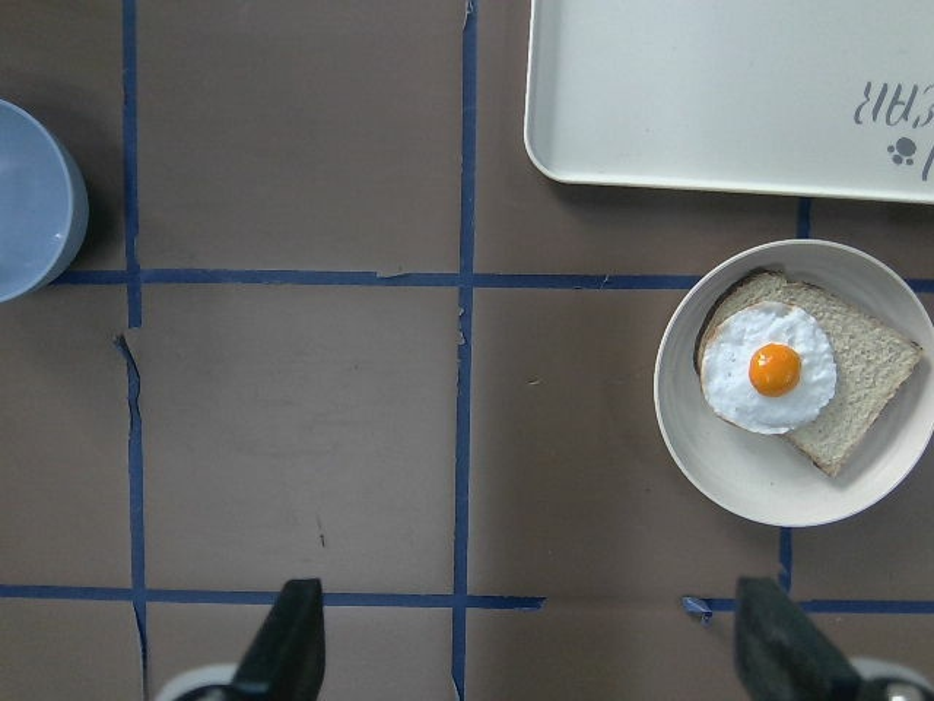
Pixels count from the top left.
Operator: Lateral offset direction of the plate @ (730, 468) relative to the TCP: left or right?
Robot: right
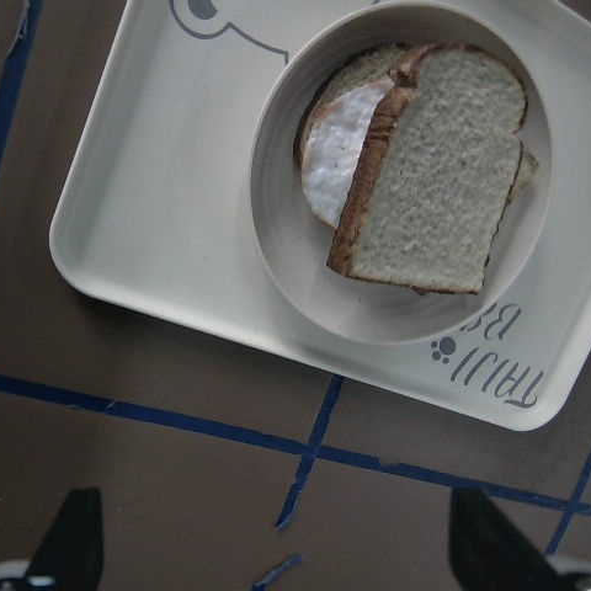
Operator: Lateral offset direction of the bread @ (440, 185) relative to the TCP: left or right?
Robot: right
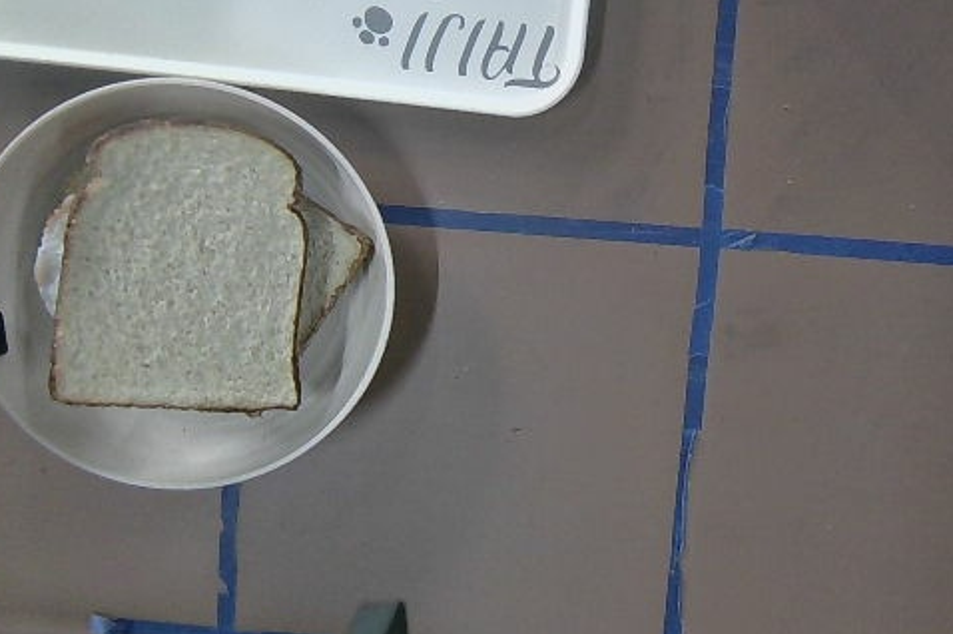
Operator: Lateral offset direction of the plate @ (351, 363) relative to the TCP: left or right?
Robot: left
